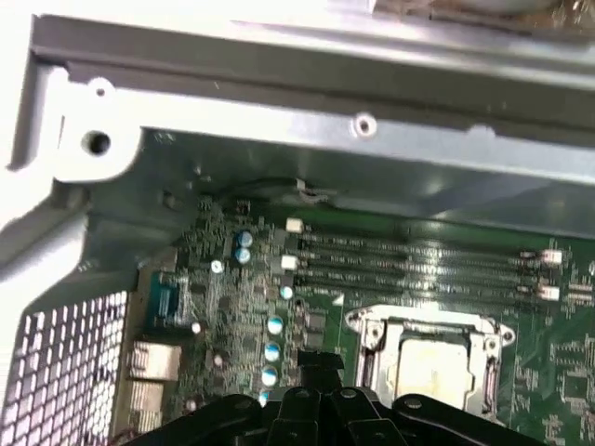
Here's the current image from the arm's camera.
The pale cpu located at column 432, row 367 appears at a camera distance of 21.1 cm.
Along the camera's viewing axis, the spot at pixel column 72, row 70 is 6.8 cm out.
From the camera's viewpoint, the farther of the spot at pixel column 183, row 309 and the spot at pixel column 190, row 111 is the spot at pixel column 183, row 309.
From where the picture was taken, the spot at pixel column 212, row 306 is about 21.6 cm away.
The spot at pixel column 418, row 300 lies at roughly 21.9 cm from the camera.
